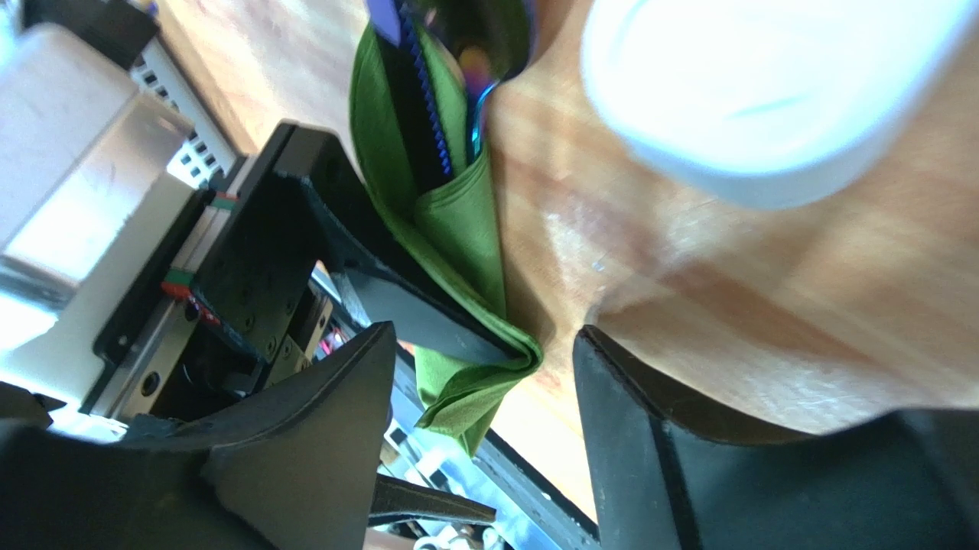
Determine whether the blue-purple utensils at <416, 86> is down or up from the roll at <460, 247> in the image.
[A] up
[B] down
[A]
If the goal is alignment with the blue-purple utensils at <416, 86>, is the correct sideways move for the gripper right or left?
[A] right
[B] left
[B]
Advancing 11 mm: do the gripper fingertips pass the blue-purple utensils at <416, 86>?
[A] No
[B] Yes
[A]
